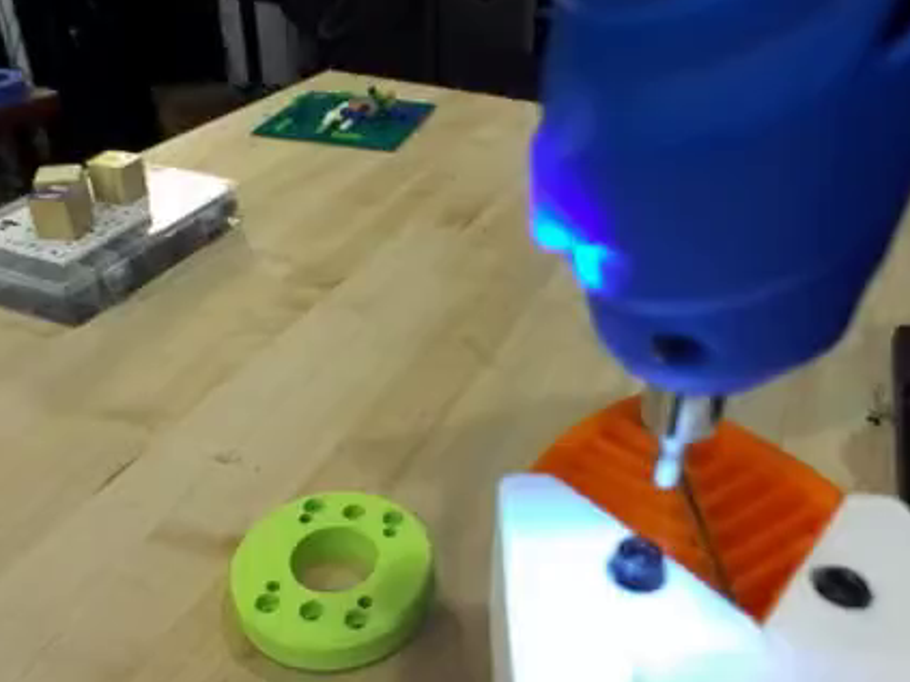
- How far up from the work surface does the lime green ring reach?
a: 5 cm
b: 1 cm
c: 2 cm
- c
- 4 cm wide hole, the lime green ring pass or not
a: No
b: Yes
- a
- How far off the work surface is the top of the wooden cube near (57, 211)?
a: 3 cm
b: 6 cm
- b
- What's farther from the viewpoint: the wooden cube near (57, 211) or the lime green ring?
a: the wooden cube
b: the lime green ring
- a
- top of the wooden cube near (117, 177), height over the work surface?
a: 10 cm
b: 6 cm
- b
